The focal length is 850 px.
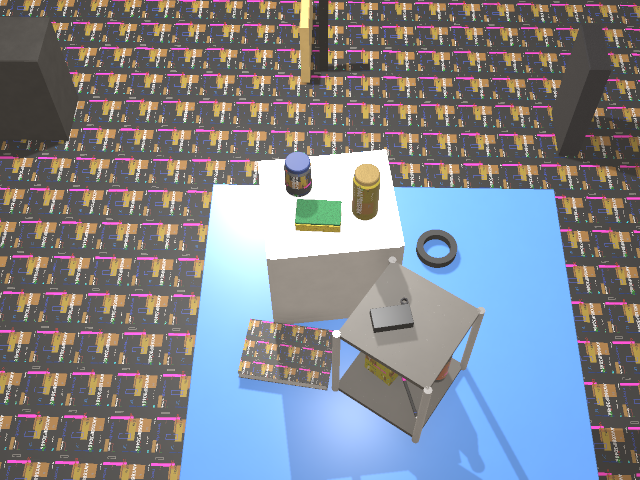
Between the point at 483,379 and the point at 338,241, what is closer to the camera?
the point at 338,241

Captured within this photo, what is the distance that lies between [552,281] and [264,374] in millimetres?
827

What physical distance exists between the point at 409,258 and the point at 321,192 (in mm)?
413

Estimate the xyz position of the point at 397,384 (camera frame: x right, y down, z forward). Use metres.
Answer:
(0.196, 0.365, 2.146)

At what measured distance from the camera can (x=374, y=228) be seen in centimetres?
202.2

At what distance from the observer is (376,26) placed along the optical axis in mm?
3867

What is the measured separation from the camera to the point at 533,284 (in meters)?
2.319

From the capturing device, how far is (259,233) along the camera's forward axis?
7.923 feet

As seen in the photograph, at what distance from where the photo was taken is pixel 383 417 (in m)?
2.104

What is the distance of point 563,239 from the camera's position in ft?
10.610

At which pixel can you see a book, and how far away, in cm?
(287, 354), 218.0 cm

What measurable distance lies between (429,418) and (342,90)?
74.64 inches

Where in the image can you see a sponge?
(318, 215)

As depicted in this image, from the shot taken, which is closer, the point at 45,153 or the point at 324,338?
the point at 324,338

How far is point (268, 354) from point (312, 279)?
25.2cm

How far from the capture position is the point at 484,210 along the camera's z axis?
8.048 ft

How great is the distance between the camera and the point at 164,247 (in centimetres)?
322.6

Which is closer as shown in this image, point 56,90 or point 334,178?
point 334,178

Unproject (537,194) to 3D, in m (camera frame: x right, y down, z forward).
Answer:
(0.636, -0.133, 2.483)
